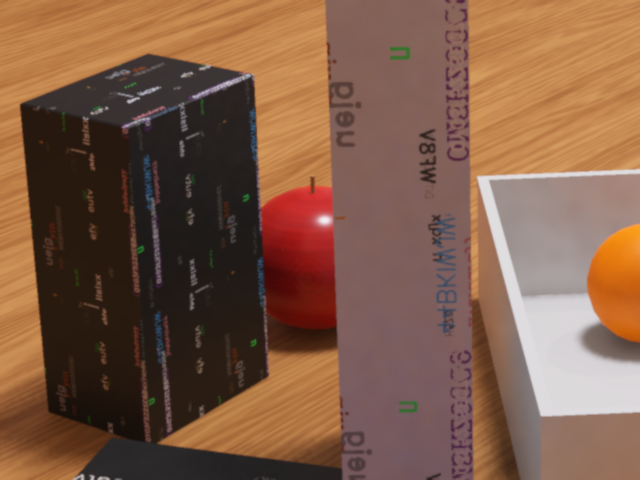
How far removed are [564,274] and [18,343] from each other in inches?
12.29

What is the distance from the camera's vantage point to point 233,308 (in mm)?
1112

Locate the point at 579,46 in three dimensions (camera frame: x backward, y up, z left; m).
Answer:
(-1.685, 0.152, -0.204)

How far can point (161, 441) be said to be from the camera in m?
1.08

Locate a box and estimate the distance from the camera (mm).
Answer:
(147, 244), 1045 mm

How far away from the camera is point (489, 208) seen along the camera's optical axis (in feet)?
3.81

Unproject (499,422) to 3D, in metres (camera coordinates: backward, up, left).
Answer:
(-1.091, -0.093, -0.091)

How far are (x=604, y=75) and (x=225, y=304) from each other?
0.59 meters

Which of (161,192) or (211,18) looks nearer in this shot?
(161,192)

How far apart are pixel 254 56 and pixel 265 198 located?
315mm

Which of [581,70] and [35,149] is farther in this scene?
[581,70]

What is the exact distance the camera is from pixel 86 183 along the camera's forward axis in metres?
1.04

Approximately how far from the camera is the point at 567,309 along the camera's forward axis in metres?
1.21

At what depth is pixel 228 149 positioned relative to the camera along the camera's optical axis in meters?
1.08

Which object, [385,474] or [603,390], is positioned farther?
[603,390]

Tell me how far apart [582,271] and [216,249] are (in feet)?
0.80

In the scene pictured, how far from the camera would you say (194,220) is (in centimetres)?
107.1

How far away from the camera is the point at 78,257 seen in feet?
3.50
